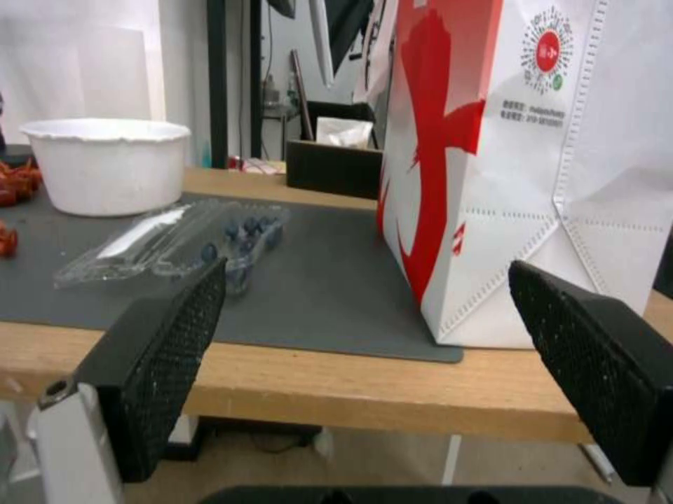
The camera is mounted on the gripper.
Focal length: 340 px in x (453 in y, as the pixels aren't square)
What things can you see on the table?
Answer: I can see a white tub, a clear plastic package, small dark blue round items, some reddish-orange items, a dark mat, a black box and a red and white paper bag.
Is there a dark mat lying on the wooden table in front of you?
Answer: Yes, there is.
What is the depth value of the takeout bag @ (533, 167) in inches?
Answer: 10.5 inches
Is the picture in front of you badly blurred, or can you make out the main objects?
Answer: The main objects are clear enough.
